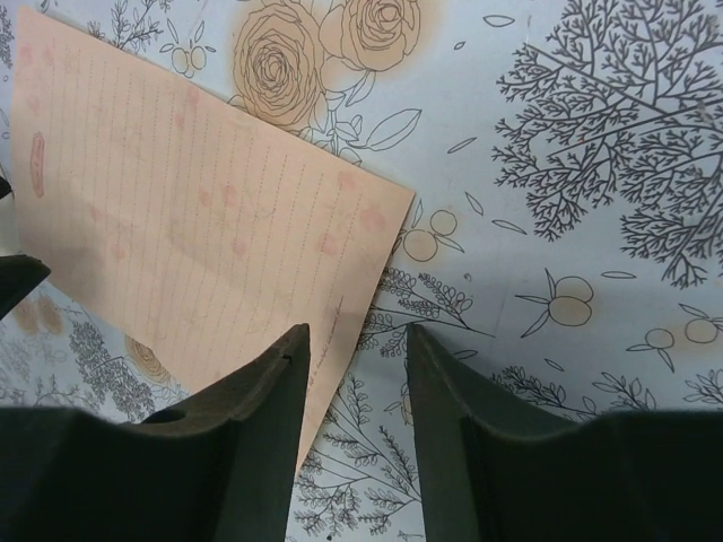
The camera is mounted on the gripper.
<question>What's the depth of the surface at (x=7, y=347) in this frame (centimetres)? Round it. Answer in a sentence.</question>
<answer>The distance from the camera to the surface at (x=7, y=347) is 35 cm.</answer>
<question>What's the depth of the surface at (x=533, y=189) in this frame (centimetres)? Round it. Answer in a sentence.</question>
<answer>The distance from the camera to the surface at (x=533, y=189) is 12 cm.</answer>
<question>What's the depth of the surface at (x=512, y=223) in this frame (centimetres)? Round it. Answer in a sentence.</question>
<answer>The distance from the camera to the surface at (x=512, y=223) is 13 cm.</answer>
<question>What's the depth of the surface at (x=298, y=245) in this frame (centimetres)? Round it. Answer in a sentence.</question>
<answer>The distance from the camera to the surface at (x=298, y=245) is 17 cm.</answer>
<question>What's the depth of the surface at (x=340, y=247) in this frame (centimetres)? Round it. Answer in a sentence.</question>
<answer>The distance from the camera to the surface at (x=340, y=247) is 16 cm.</answer>
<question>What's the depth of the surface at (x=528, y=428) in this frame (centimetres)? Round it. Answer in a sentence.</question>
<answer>The distance from the camera to the surface at (x=528, y=428) is 7 cm.</answer>
